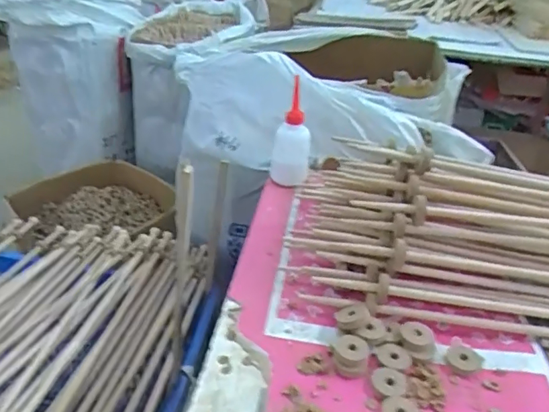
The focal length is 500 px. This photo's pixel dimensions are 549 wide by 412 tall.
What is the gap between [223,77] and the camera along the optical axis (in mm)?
880

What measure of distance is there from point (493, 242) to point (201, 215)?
617 mm

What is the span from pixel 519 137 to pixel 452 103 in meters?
1.198

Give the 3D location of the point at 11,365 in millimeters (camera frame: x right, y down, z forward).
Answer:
(-399, 242, 761)

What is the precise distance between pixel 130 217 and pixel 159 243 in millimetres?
385

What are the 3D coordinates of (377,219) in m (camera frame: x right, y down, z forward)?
(0.124, 0.016, 0.607)

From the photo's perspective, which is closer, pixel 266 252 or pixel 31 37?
pixel 266 252

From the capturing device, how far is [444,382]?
1.654 ft

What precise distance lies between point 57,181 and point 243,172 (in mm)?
780

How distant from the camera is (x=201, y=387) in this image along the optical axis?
47.7 cm

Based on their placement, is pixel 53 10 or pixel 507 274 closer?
pixel 507 274

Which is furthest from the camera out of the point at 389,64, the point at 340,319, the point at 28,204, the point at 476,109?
the point at 476,109

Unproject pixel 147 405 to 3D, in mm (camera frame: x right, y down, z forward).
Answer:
(-188, 296, 744)

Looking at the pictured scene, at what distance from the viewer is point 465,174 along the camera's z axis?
0.616m

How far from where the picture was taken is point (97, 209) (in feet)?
4.488

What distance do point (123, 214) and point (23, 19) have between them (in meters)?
0.675

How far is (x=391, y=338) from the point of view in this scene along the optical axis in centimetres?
53.7

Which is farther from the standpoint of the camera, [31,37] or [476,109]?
[476,109]

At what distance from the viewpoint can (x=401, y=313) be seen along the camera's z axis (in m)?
0.565

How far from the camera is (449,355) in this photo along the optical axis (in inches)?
20.87

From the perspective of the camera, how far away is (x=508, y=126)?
2009 millimetres

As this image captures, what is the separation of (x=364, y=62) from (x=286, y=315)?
0.802 metres

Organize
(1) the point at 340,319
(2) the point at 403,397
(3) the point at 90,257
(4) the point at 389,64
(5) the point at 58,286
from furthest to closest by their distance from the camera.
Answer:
(4) the point at 389,64
(3) the point at 90,257
(5) the point at 58,286
(1) the point at 340,319
(2) the point at 403,397
